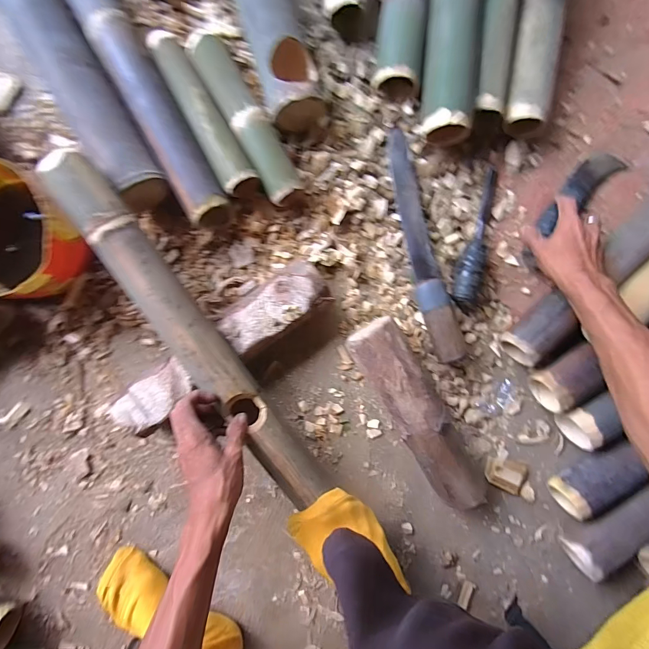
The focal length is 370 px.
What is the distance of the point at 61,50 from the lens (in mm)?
413

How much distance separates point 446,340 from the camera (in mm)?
469

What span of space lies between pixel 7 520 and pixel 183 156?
540 millimetres

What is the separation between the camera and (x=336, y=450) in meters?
0.51

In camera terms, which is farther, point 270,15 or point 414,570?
point 414,570

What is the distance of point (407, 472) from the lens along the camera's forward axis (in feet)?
1.69

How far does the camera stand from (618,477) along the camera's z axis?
462 mm

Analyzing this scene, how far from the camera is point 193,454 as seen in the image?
1.202 ft

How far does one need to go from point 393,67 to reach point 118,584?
29.44 inches

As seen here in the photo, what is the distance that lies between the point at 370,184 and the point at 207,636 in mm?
610

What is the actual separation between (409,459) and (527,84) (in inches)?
20.09

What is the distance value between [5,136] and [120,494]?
496 mm

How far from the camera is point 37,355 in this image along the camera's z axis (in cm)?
48.6

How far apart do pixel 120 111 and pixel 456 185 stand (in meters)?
0.44

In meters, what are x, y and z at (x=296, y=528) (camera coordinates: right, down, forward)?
(-0.033, 0.241, 0.433)

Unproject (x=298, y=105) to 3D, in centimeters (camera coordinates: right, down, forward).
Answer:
(-3.1, -26.4, 44.3)

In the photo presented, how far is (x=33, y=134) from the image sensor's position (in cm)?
47.4

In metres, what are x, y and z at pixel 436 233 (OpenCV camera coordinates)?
(0.154, -0.125, 0.508)

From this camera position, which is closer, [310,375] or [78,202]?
[78,202]

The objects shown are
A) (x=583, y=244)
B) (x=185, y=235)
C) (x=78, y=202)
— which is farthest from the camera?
(x=185, y=235)

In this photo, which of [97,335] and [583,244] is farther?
[97,335]

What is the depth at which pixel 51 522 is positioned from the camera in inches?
19.55

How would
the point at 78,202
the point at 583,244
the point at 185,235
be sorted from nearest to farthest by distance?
the point at 78,202, the point at 583,244, the point at 185,235
